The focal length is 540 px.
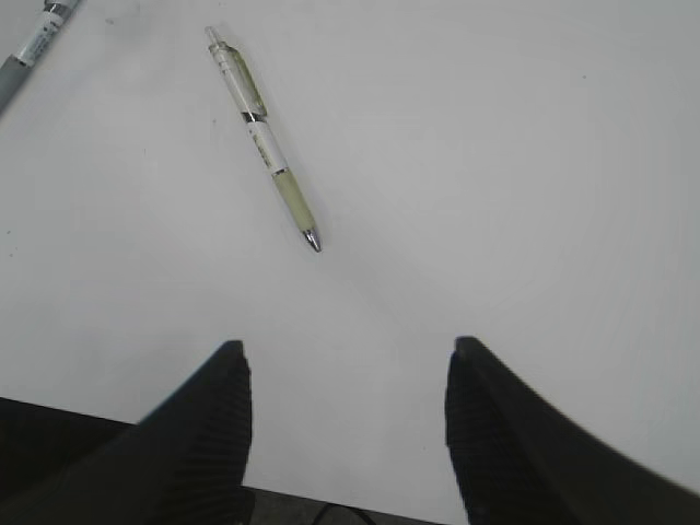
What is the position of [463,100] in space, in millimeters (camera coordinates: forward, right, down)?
(347, 72, -92)

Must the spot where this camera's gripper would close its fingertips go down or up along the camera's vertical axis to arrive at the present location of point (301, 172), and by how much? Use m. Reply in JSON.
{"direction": "up", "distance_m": 0.069}

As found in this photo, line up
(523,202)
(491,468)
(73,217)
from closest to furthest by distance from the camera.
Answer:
(491,468) → (73,217) → (523,202)

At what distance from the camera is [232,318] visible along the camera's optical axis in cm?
33.7

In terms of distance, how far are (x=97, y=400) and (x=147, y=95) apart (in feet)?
0.618

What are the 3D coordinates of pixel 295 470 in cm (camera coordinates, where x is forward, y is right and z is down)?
(34.5, -3.6, 14.6)

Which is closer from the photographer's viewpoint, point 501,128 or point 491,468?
point 491,468

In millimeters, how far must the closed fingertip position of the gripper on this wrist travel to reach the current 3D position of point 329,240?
223

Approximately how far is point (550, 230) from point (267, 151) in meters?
0.191

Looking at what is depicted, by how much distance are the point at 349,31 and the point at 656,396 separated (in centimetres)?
31.8

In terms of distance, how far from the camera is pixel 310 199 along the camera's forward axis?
34.0 cm

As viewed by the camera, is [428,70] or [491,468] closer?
[491,468]

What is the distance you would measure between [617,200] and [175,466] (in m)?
0.355

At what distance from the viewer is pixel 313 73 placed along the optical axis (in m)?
0.337

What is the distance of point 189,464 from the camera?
0.077 meters

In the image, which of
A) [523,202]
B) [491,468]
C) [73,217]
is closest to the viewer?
[491,468]

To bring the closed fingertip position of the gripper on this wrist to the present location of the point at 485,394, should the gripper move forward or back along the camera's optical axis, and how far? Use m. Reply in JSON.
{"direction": "back", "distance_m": 0.029}

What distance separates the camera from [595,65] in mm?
355

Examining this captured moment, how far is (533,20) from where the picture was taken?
35.0 centimetres

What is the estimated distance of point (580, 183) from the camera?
35.7 centimetres

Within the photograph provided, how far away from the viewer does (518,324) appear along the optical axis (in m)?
0.356

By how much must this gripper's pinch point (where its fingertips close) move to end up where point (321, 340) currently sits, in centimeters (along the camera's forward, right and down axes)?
(22.2, -1.9, 3.8)

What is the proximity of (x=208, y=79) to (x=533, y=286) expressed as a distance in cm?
24.6

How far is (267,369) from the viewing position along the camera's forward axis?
1.118 ft

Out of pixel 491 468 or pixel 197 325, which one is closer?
pixel 491 468

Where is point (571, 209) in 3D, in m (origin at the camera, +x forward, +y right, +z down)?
(0.357, 0.145, -0.022)

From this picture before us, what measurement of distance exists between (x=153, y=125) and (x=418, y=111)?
0.164 metres
